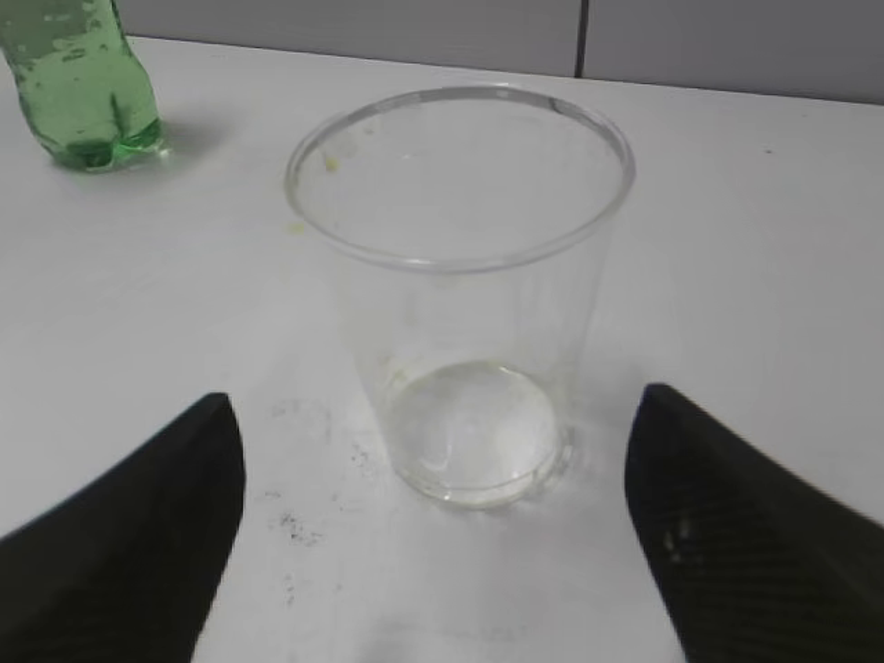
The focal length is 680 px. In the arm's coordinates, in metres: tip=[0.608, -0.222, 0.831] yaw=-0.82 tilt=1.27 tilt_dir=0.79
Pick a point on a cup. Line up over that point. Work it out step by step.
Cup: pixel (464, 203)
Spot straight below the gripper: (465, 611)
Error right in the picture ≈ 0.008 m
Error up in the picture ≈ 0.099 m
Picture right, in the arm's axes = (cos(yaw), sin(yaw)) = (cos(-0.82), sin(-0.82)) = (0.682, -0.731)
Picture up, in the arm's axes = (-sin(yaw), cos(yaw)) = (0.731, 0.682)
Move = error right × picture right + error up × picture up = 0.008 × (0.682, -0.731) + 0.099 × (0.731, 0.682) = (0.078, 0.062) m
New position = tip + move = (0.608, -0.222) + (0.078, 0.062) = (0.686, -0.160) m
Distance to move = √(0.078² + 0.062²) = 0.100 m
Lined up before the move (within 0.02 m)? 0.100 ≥ 0.02, so no
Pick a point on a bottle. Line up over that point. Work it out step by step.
Bottle: pixel (80, 79)
Spot straight below the gripper: (465, 611)
Error right in the picture ≈ -0.164 m
Error up in the picture ≈ 0.233 m
Picture right, in the arm's axes = (cos(yaw), sin(yaw)) = (cos(-0.82), sin(-0.82)) = (0.682, -0.731)
Picture up, in the arm's axes = (-sin(yaw), cos(yaw)) = (0.731, 0.682)
Move = error right × picture right + error up × picture up = -0.164 × (0.682, -0.731) + 0.233 × (0.731, 0.682) = (0.058, 0.279) m
New position = tip + move = (0.608, -0.222) + (0.058, 0.279) = (0.666, 0.057) m
Distance to move = √(0.058² + 0.279²) = 0.285 m
Lined up before the move (within 0.02 m)? 0.285 ≥ 0.02, so no
